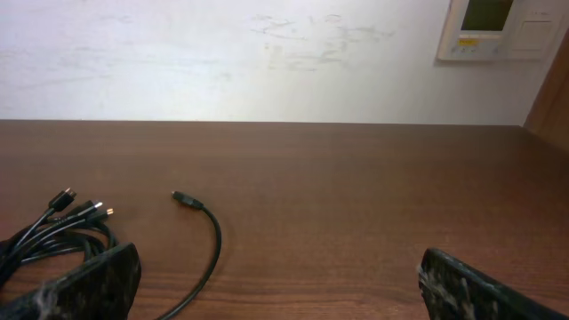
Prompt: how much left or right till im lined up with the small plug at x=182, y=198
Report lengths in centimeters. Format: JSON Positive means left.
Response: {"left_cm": 13.0}

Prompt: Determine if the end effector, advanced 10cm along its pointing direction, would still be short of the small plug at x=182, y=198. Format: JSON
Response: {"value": true}

